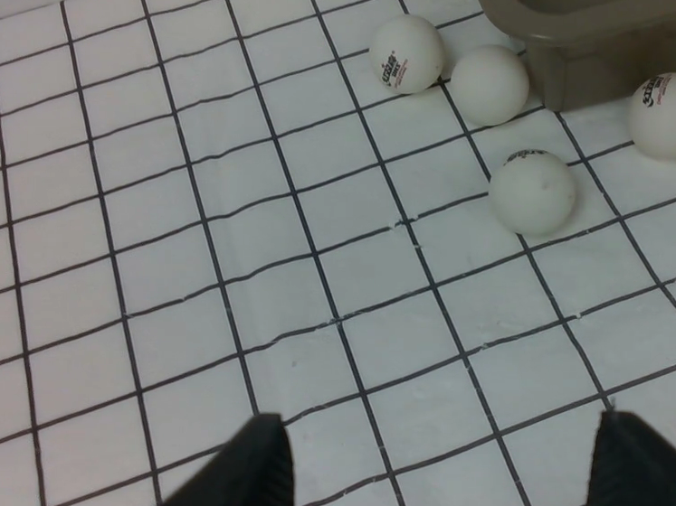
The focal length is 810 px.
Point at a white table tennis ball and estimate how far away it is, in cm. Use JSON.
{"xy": [673, 110], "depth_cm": 38.1}
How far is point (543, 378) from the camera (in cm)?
35.6
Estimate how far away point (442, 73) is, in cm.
45.0
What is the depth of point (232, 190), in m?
0.424
